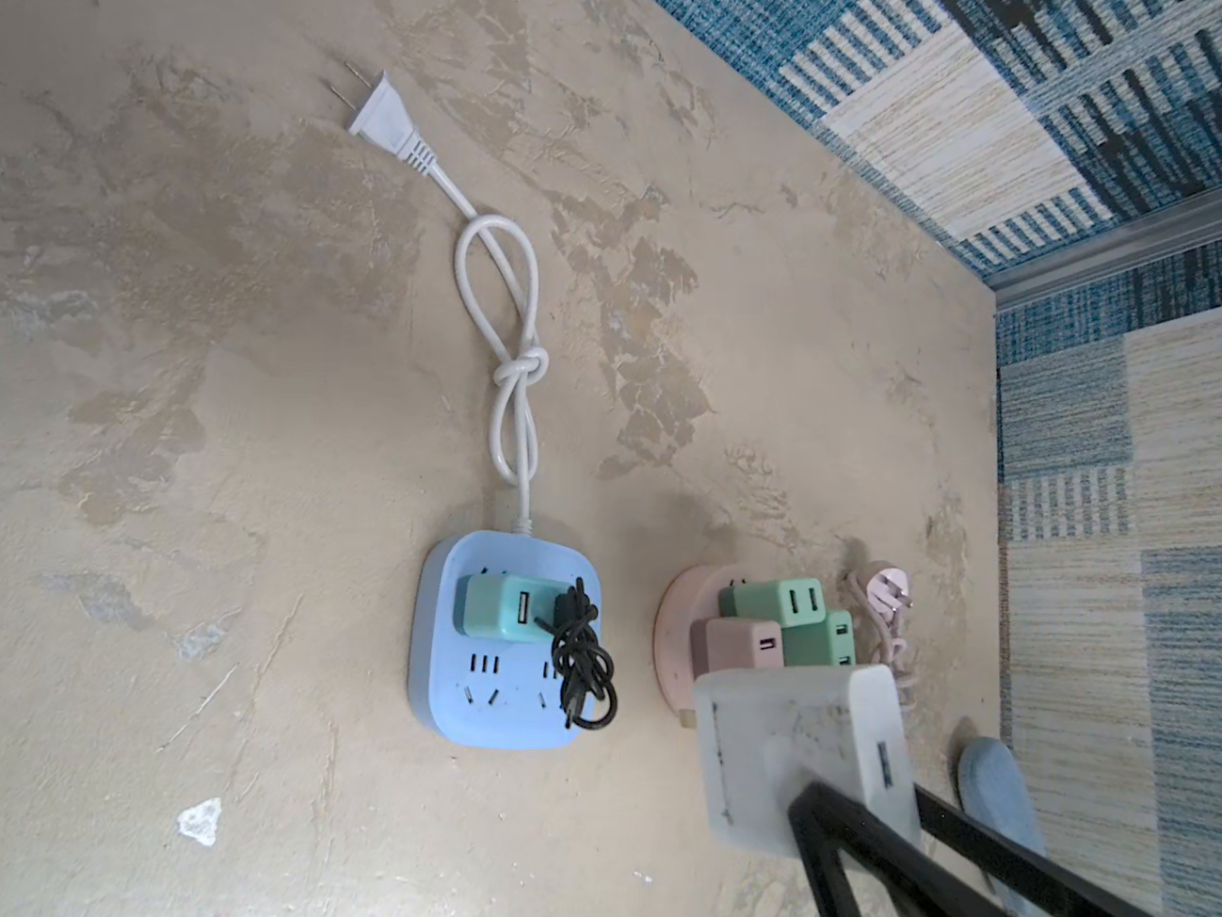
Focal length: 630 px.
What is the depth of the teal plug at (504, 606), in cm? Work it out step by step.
Real span ≈ 4.6 cm
Endpoints: (458, 602), (553, 612)
Span in the image = √((553 − 458)² + (612 − 602)²) = 96 px
Distance = focal length × real span ÷ span in the image = 630 × 4.6 ÷ 96 = 30.2 cm
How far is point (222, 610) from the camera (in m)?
0.27
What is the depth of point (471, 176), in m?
0.34
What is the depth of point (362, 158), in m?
0.31
